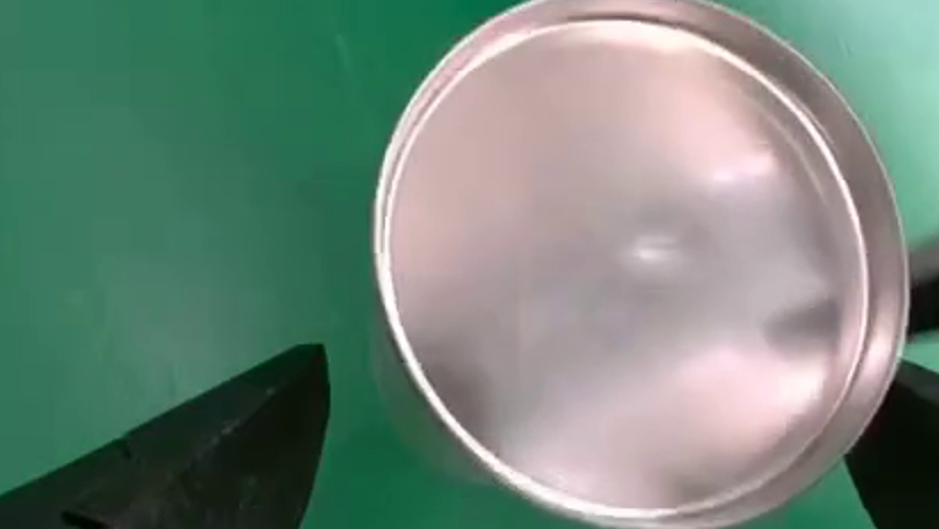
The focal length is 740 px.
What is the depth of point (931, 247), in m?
0.214
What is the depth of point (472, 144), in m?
0.089
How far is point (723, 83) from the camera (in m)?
0.092
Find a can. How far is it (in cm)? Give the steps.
Pixel: (639, 354)
Endpoints: (374, 261), (903, 261)
Size in pixels = 903 - 374 = 529 px
Physical size ≈ 6.3 cm
Distance from the camera = focal length × physical size / size in pixels = 740 × 6.3 / 529 = 8.8 cm
